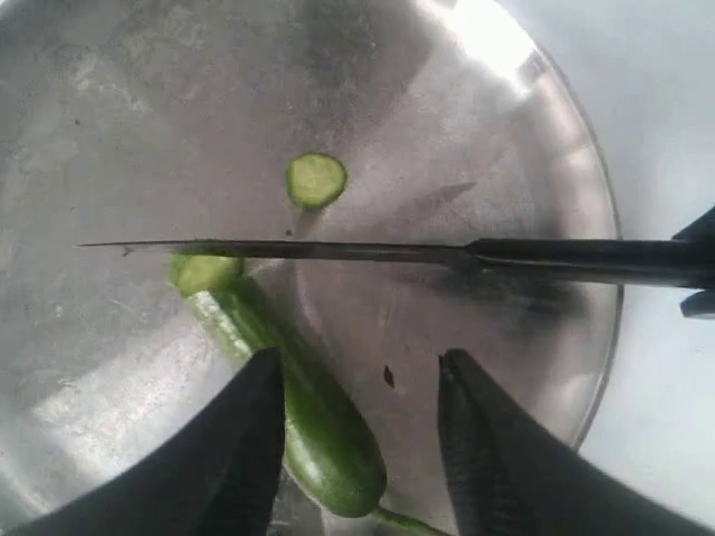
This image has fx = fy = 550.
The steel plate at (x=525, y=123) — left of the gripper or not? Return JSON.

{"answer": false}

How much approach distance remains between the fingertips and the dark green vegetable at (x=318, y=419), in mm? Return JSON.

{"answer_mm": 42}

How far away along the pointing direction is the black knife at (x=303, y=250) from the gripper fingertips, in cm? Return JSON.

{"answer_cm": 9.4}

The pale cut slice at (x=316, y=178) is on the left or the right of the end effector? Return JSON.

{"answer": "left"}

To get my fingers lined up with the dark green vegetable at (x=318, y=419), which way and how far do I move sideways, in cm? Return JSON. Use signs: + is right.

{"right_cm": -1.3}

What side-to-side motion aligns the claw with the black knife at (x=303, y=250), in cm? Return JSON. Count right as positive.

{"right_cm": -2.2}

